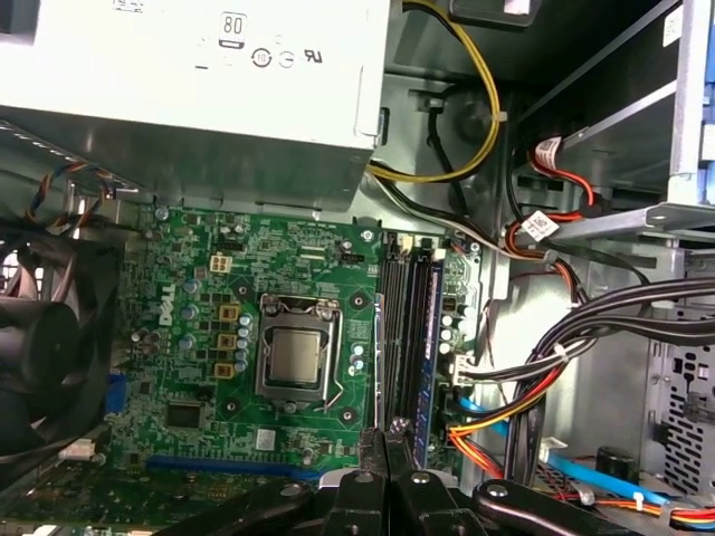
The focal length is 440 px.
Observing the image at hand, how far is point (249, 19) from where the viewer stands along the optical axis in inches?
5.80

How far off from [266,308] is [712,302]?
0.977ft

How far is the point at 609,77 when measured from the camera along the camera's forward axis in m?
0.207

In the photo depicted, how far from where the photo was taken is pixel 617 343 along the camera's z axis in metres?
0.325

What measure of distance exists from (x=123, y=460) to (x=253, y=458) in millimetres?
81

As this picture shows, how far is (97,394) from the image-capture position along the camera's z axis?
0.223 m

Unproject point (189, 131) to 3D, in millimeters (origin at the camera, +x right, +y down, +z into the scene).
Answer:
(-57, -49, 150)

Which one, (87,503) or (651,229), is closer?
(651,229)

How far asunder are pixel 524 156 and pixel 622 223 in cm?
11.9

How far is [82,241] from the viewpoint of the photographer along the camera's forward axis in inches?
7.89

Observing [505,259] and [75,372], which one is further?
[505,259]

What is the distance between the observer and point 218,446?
0.283 m

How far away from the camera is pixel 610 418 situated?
12.81 inches

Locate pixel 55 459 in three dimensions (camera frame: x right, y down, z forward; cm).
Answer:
(-17.2, 10.6, 25.1)

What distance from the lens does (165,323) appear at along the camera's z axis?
0.923 feet

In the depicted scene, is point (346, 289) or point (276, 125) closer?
point (276, 125)

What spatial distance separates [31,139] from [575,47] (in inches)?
10.44

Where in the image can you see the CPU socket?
[296, 357]
